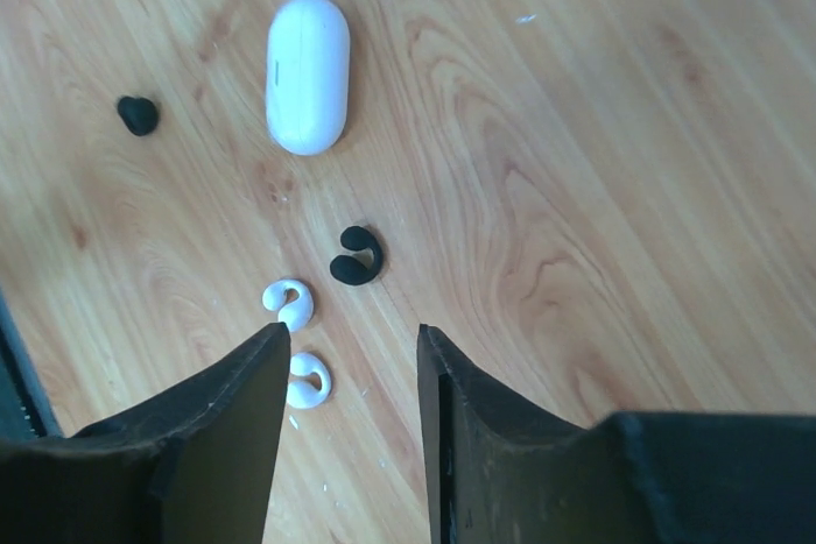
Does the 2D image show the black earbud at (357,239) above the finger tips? yes
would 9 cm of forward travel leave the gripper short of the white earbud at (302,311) no
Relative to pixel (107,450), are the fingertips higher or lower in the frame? higher
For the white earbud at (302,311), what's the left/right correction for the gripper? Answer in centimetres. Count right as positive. -2.7
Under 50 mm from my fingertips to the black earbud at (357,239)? no
